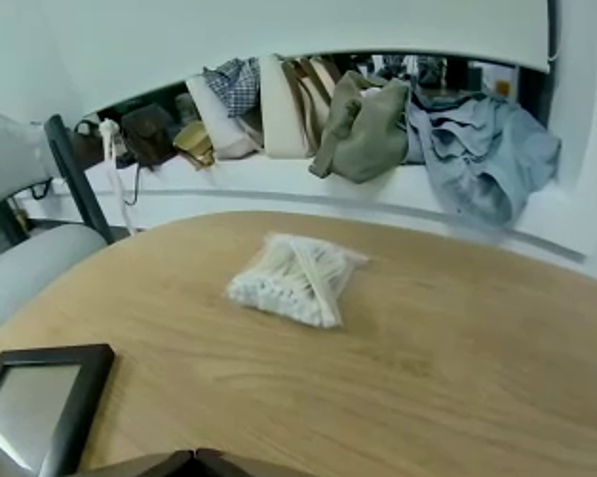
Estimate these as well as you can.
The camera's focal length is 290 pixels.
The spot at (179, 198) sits 979 millimetres from the camera.
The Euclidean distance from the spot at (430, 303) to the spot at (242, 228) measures 197 millimetres.
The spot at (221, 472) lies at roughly 71 millimetres from the camera.
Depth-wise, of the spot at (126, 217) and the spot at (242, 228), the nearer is the spot at (242, 228).
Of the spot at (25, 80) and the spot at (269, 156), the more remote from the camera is the spot at (25, 80).
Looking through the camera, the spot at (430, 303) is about 216 millimetres away.
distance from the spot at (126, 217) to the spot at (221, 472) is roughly 1274 millimetres
